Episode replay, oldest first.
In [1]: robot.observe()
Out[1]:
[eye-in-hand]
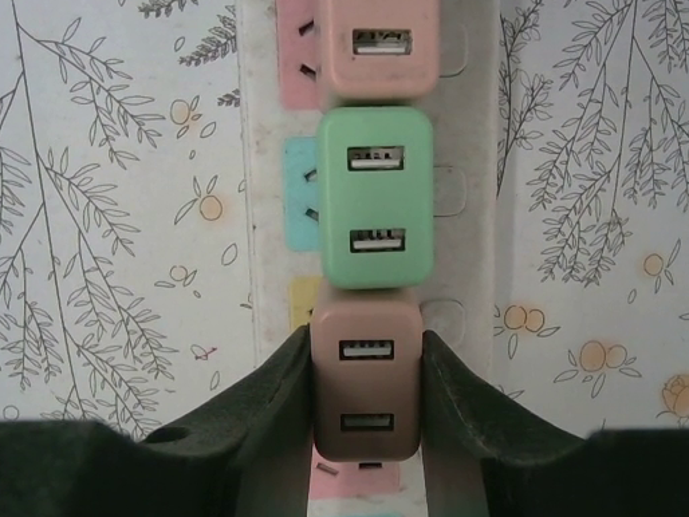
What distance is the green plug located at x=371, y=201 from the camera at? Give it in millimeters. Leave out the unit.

115

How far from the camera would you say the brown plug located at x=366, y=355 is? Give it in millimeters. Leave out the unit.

121

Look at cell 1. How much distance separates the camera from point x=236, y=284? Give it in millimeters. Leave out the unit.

194

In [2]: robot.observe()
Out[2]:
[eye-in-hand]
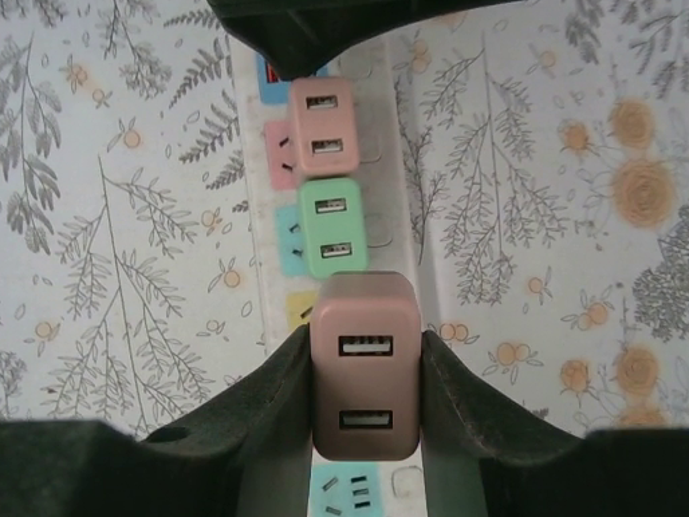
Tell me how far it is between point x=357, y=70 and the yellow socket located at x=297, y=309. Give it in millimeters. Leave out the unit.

122

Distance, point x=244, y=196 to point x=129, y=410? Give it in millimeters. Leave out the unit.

126

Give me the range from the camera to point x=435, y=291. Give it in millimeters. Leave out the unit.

292

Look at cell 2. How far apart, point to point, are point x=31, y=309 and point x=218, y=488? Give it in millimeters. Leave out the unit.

268

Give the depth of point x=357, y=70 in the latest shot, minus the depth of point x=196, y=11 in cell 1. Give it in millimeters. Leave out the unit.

82

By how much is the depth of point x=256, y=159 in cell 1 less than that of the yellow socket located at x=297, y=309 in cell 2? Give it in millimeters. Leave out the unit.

95

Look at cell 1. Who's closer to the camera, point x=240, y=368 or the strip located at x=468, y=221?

strip located at x=468, y=221

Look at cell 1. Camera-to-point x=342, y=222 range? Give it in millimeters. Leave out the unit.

115

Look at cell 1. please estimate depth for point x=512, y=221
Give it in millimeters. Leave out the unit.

195

